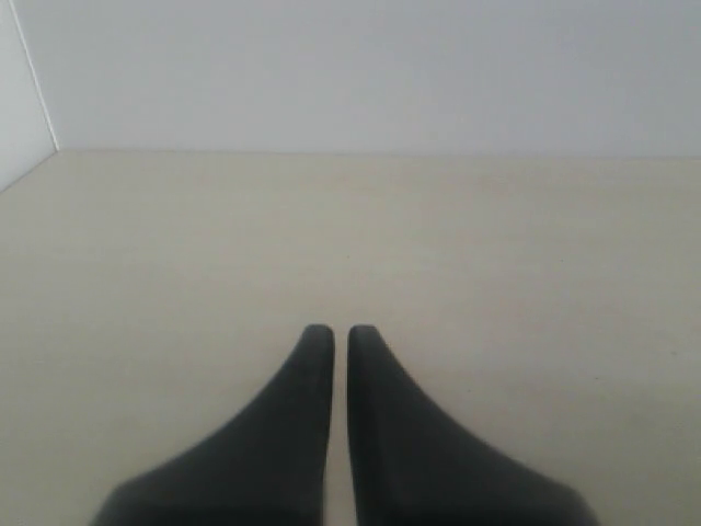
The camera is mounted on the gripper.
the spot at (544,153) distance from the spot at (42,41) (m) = 0.632
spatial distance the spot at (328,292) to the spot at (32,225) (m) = 0.341
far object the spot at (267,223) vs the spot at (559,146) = spot at (559,146)
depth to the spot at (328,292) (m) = 0.456
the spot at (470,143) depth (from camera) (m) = 0.680
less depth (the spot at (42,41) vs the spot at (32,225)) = spot at (32,225)
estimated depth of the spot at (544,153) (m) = 0.677
